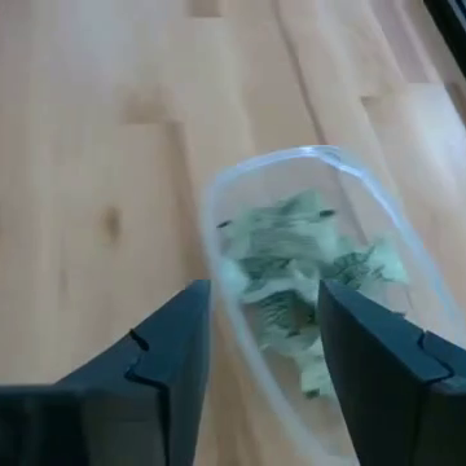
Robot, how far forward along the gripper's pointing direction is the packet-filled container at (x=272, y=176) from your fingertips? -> 16.4 centimetres along the approach axis.
